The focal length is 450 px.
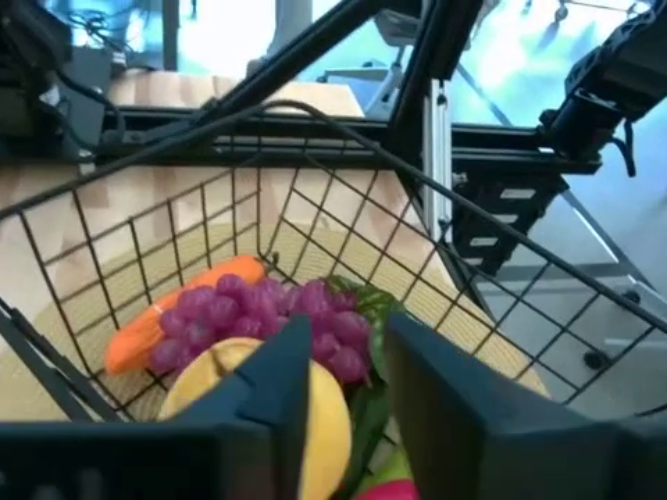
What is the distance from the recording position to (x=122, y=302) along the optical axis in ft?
1.024

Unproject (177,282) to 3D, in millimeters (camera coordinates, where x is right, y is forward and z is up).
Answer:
(-119, 334, -25)

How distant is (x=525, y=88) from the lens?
9.157 feet

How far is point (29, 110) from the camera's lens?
0.354 m

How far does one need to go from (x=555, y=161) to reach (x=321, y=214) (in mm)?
324

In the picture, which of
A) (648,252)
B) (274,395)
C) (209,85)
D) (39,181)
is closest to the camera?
(274,395)

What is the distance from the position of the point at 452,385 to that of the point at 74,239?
13.90 inches

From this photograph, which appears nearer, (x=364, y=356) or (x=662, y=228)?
(x=364, y=356)

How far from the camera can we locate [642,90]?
1.680ft

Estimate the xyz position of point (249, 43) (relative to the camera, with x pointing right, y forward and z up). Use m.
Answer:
(-0.432, 2.277, 1.054)

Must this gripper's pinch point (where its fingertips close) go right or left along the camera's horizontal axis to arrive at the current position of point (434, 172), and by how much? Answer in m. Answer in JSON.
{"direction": "right", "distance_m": 0.093}

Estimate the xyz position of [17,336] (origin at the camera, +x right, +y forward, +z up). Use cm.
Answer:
(-11.3, 15.2, -3.1)

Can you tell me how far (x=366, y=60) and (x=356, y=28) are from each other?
1.968 metres

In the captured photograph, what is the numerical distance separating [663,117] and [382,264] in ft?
11.501

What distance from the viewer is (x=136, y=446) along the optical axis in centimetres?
3.4

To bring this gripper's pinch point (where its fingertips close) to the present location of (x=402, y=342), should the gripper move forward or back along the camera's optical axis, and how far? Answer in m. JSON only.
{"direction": "back", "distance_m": 0.020}

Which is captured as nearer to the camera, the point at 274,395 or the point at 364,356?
the point at 274,395

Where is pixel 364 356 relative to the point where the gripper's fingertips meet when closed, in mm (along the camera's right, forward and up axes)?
(14, 146, -40)

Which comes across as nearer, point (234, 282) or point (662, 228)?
point (234, 282)

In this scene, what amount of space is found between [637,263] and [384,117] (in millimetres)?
1831

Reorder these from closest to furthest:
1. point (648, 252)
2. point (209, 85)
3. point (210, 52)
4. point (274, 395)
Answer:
point (274, 395)
point (209, 85)
point (648, 252)
point (210, 52)

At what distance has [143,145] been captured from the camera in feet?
1.340

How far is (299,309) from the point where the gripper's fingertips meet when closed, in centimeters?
15.5

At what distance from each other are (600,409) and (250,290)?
1.459 metres

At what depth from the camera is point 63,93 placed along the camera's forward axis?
40.2cm

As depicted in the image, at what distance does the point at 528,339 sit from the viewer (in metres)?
1.473

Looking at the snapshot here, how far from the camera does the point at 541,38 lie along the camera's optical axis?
11.545 ft
